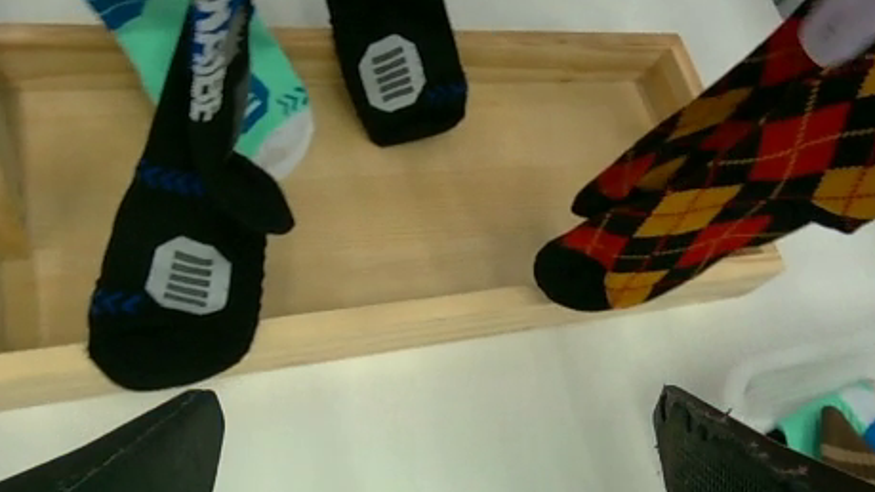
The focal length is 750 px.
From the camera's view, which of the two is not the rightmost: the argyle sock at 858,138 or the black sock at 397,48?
the black sock
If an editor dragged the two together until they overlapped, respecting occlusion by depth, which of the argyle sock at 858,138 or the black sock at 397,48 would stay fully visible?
the argyle sock
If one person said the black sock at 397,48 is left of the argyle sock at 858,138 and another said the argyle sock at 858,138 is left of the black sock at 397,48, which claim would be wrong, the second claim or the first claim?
the second claim
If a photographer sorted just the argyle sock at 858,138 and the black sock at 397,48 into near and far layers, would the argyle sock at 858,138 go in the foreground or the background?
the foreground
